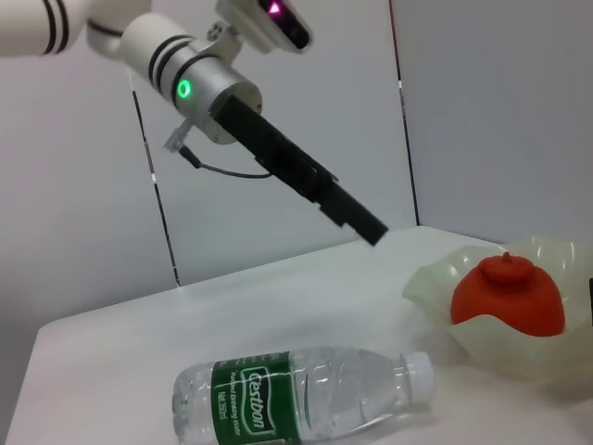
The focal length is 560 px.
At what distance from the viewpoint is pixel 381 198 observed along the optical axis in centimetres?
92.5

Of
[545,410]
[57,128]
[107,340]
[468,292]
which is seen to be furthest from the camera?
[57,128]

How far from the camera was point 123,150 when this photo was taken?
798 millimetres

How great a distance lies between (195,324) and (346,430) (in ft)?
1.067

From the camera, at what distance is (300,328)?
1.958 ft

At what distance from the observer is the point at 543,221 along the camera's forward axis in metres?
0.676

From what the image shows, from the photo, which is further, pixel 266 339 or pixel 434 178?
pixel 434 178

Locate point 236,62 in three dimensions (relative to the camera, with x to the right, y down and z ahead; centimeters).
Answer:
(-9.6, -23.5, 81.9)

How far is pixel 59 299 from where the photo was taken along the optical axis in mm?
803

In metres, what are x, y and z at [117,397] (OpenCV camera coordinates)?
(-0.169, 0.158, 0.515)

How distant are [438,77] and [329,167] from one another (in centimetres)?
21.1

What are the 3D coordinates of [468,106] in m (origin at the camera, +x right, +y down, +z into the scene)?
(0.221, -0.157, 0.753)

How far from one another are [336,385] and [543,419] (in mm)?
137

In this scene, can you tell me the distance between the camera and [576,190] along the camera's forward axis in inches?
24.35

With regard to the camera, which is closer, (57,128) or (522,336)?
(522,336)

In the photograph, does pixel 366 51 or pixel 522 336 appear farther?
pixel 366 51

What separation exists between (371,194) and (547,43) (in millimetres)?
375

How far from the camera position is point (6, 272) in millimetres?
768

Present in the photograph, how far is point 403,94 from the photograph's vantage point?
0.895 metres

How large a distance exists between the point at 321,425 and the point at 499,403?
0.129m

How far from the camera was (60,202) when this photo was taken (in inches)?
30.90

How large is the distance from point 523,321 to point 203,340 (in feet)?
1.083

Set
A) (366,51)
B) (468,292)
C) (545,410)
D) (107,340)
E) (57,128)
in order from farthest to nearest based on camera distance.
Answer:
(366,51) > (57,128) > (107,340) > (468,292) > (545,410)
